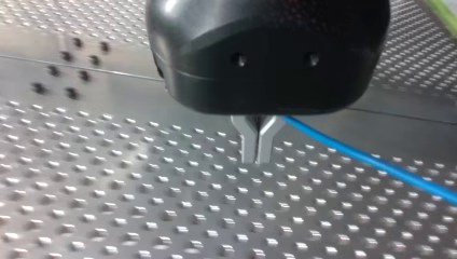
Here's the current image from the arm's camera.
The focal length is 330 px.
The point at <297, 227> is 0.0 cm above the work surface.
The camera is 19.6 cm above the work surface.
